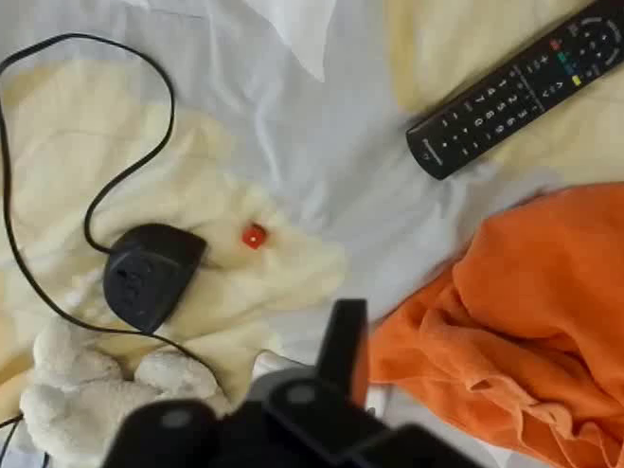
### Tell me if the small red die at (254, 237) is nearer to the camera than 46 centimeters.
no

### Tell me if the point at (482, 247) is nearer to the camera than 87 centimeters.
yes

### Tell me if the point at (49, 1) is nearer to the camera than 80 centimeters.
yes

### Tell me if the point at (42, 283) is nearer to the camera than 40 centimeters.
no

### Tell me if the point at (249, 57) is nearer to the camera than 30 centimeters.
no

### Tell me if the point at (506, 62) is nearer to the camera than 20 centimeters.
no

